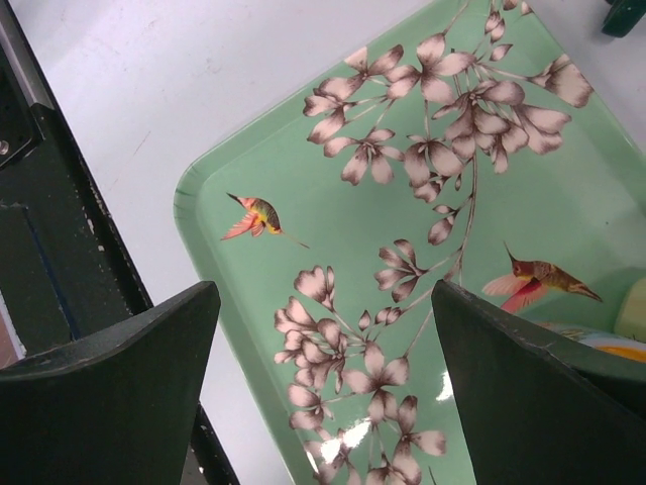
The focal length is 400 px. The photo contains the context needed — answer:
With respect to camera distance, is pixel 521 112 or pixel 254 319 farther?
pixel 254 319

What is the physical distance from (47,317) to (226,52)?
29.4 cm

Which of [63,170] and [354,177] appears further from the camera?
[63,170]

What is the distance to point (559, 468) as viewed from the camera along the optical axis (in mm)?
74

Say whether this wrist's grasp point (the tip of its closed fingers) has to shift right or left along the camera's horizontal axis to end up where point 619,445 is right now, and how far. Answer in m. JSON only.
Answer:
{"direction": "right", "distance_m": 0.045}

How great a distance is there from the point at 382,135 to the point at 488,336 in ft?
0.746

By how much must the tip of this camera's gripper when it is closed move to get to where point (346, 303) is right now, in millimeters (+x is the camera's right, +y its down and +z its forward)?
(16, 27, 146)

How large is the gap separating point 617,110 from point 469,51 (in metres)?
0.109

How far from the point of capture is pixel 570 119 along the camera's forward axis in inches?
10.61

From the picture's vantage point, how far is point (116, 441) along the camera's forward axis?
0.079 m

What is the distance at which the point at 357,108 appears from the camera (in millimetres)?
308

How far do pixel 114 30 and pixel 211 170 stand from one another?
19.1 centimetres

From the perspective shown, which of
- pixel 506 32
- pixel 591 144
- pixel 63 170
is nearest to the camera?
pixel 591 144

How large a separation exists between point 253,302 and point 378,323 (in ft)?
0.328

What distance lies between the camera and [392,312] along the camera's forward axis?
28.6cm

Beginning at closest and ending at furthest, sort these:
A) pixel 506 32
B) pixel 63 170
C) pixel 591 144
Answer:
pixel 591 144, pixel 506 32, pixel 63 170

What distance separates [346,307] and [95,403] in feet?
0.758

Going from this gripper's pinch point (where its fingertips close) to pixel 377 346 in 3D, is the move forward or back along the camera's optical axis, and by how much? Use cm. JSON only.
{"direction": "forward", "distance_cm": 13.7}

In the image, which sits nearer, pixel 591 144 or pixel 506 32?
pixel 591 144

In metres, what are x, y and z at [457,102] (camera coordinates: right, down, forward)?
(0.096, -0.105, 0.290)

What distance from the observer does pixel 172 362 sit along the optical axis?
106mm

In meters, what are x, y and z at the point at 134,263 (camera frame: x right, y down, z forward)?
(-0.173, 0.016, 0.352)

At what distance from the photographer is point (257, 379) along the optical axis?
0.991 ft

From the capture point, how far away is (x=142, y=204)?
0.355 m

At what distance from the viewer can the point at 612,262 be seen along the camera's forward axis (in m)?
0.255

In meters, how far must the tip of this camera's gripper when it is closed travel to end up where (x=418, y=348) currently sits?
0.156

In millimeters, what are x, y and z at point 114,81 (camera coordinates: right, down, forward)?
(-205, -157, 377)
